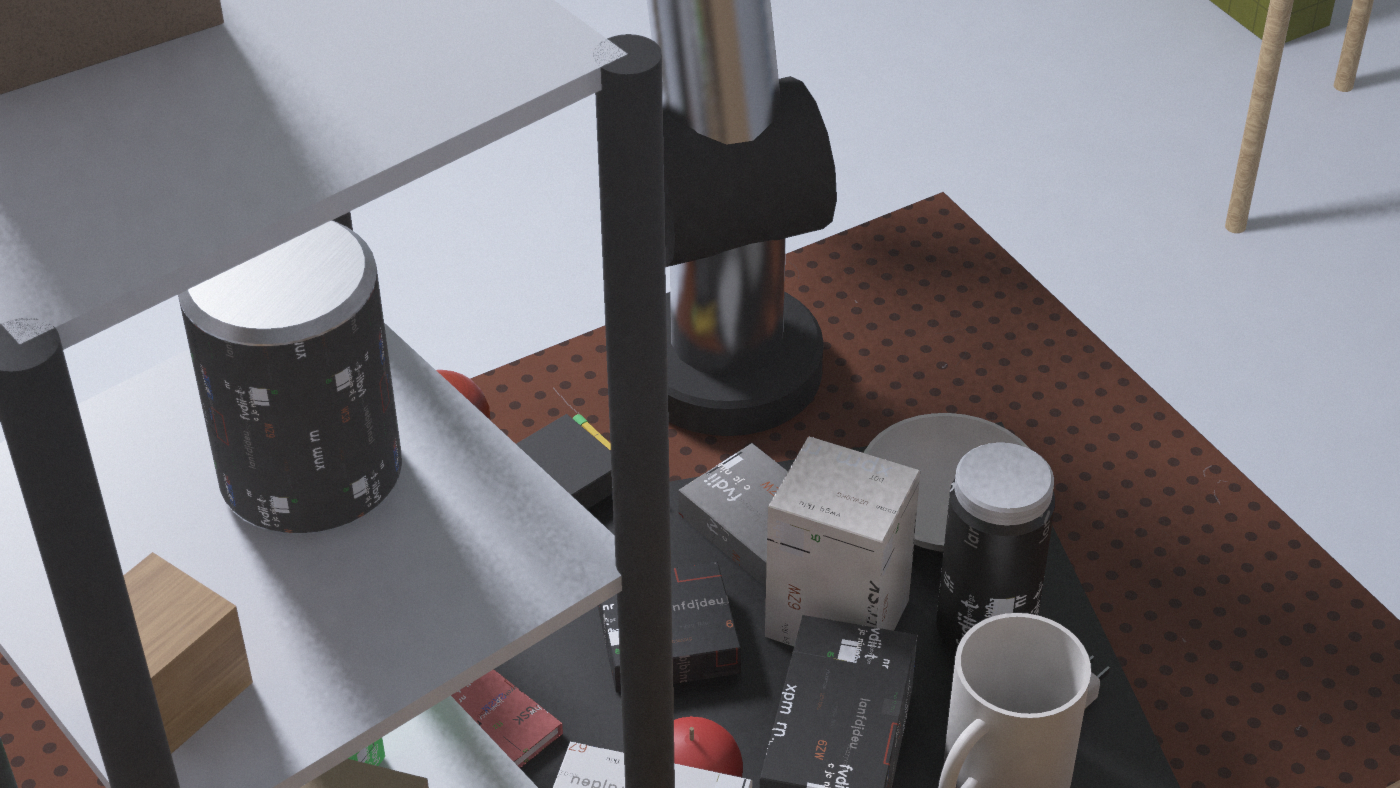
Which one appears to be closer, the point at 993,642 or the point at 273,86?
the point at 273,86

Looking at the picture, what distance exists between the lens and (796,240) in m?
3.088

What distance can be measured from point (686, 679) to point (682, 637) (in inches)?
1.11

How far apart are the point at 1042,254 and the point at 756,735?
1.717 metres

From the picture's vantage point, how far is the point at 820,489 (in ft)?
4.693

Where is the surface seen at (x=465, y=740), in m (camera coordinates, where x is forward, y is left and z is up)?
(1.136, 0.116, -0.171)

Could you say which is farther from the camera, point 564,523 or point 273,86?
point 564,523

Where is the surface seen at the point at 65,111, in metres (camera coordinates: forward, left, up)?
(0.709, 0.196, 0.087)

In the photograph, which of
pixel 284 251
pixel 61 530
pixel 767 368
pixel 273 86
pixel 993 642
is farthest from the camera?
pixel 767 368

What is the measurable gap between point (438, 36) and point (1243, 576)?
956 mm

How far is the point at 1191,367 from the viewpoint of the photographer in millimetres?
2907

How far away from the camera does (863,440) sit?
164.0 cm

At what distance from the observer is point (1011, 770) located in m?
1.368

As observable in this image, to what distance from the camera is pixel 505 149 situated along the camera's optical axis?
323.3 cm

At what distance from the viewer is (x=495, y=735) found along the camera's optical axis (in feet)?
4.714

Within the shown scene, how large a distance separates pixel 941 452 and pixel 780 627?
20.0 cm

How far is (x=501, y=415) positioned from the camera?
166.0cm
